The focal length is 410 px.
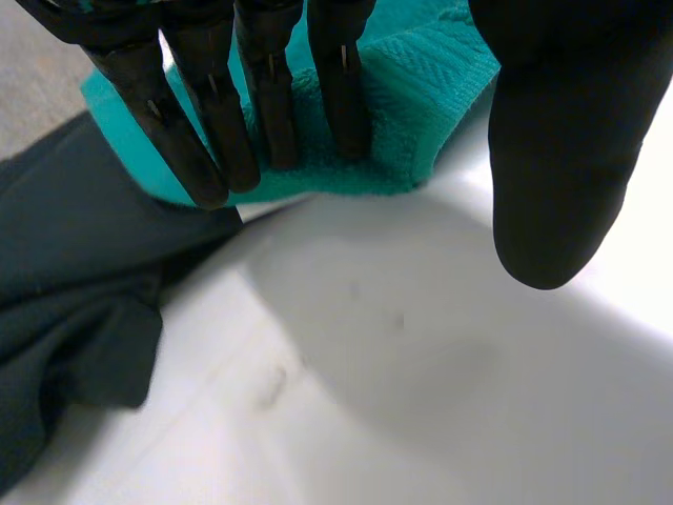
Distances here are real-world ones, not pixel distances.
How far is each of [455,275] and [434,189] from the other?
3.8 centimetres

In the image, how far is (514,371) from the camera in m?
0.115

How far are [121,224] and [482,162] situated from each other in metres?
0.149

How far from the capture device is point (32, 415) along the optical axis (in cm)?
15.4

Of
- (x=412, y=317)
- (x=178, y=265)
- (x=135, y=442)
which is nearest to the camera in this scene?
(x=412, y=317)

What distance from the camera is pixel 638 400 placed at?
0.102 meters

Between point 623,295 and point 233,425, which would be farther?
point 233,425

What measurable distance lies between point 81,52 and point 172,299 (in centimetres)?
49.8

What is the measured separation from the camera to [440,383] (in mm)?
123

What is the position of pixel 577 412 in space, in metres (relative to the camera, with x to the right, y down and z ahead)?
(0.062, 0.040, 0.105)

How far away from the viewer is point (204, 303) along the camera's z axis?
0.630ft

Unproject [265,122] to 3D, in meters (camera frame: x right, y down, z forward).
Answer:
(-0.022, -0.041, 0.127)

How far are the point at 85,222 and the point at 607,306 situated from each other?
193mm

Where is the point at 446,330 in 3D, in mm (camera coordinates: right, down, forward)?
(34, 23, 129)

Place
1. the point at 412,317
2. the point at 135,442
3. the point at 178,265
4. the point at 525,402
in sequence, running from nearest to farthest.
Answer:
the point at 525,402
the point at 412,317
the point at 135,442
the point at 178,265

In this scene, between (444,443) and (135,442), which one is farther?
(135,442)

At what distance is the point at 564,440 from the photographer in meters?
0.104

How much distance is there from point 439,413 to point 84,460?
155 mm

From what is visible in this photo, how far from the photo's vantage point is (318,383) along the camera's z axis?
14.2 cm

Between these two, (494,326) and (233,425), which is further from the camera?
(233,425)

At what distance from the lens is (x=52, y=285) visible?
0.517 feet

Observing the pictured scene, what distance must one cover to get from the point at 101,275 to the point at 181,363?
5.0 centimetres

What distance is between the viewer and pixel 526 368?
0.114 metres
